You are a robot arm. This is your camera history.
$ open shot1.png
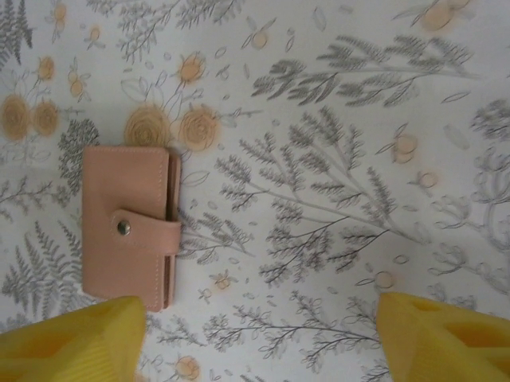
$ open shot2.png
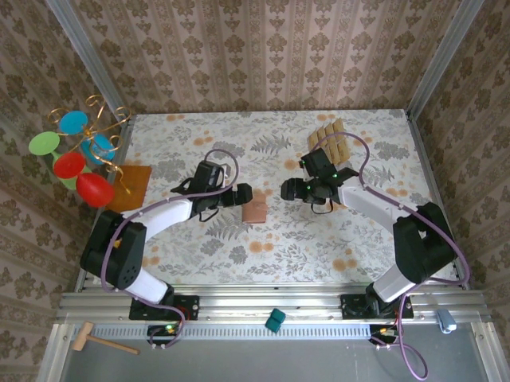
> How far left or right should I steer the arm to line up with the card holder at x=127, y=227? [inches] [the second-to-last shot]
left by 3.2 in
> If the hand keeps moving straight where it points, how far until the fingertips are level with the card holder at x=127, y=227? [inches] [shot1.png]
roughly 3.8 in
